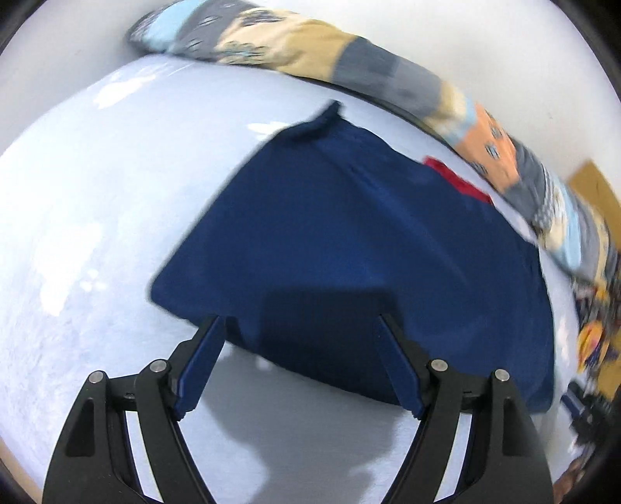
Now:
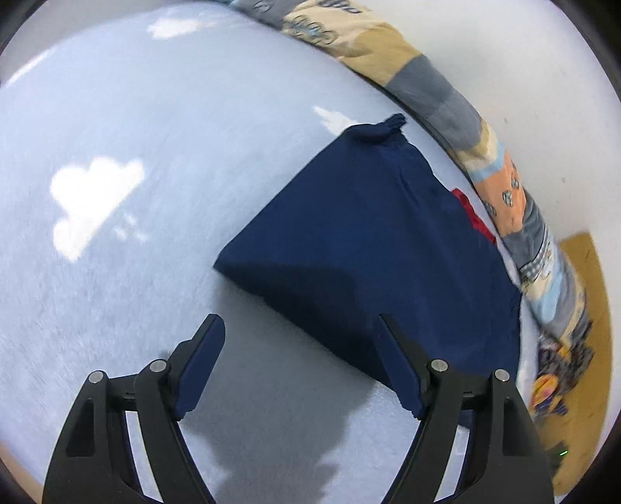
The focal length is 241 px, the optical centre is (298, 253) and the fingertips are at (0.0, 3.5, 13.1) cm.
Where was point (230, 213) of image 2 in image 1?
[167, 249]
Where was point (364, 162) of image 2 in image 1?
[299, 161]
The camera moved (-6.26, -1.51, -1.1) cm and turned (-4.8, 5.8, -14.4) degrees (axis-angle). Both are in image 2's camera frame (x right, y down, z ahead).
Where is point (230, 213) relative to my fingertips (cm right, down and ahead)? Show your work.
Same point in image 1: (167, 249)
Lens distortion: too large to triangulate
Depth by eye: about 16.6 cm
Right of the camera: about -4.9 cm
Down from the camera: about -2.9 cm
Offset = (right, down, depth) - fingertips = (-4.9, -2.9, 16.6) - (0.0, 3.5, 13.1) = (-4.9, -6.4, 3.5) cm
Between the fingers? no
